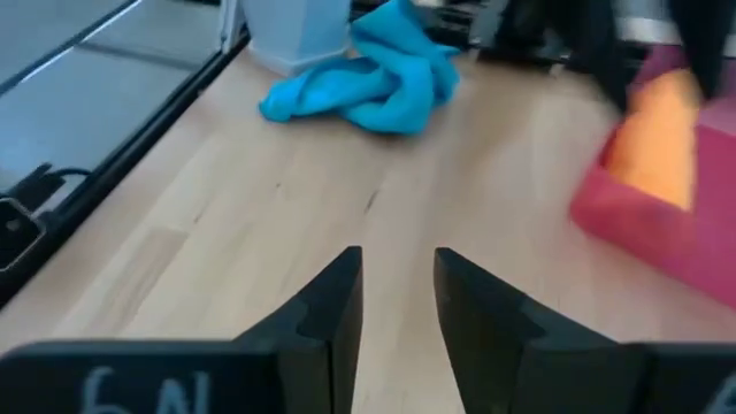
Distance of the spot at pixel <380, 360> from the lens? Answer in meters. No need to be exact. About 0.26 meters from the camera.
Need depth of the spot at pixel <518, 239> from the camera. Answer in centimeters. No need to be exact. Maybe 32 centimeters.
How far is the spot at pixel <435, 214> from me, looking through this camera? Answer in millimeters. Approximately 332 millimeters.
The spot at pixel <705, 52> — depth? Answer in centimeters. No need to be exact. Approximately 19 centimeters.
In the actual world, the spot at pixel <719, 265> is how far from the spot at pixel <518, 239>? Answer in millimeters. My estimate is 139 millimeters.
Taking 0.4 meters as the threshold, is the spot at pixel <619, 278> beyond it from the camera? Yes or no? No.
